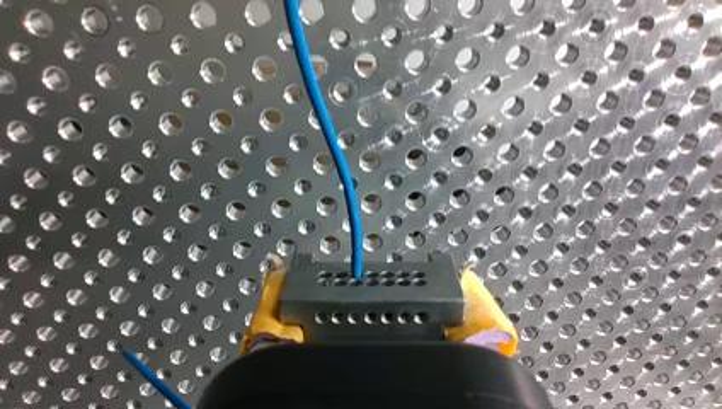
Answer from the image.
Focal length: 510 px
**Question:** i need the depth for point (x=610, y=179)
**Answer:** ~23.3 cm

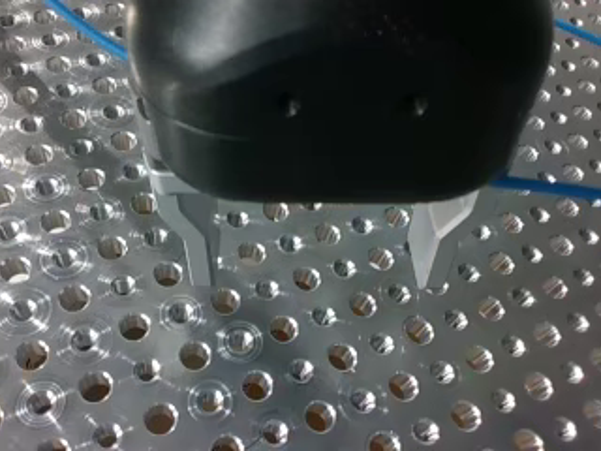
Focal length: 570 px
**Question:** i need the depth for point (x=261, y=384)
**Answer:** ~16.7 cm

